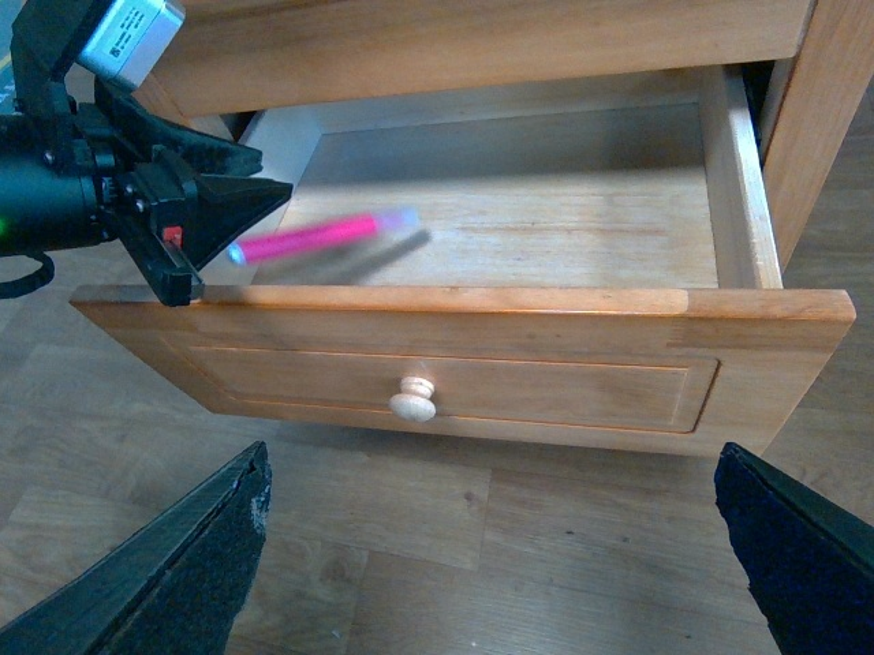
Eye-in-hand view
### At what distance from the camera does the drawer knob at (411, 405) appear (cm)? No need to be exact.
28

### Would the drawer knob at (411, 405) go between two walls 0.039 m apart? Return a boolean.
true

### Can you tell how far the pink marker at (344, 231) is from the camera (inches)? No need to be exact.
15

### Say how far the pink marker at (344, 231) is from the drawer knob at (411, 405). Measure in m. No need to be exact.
0.16

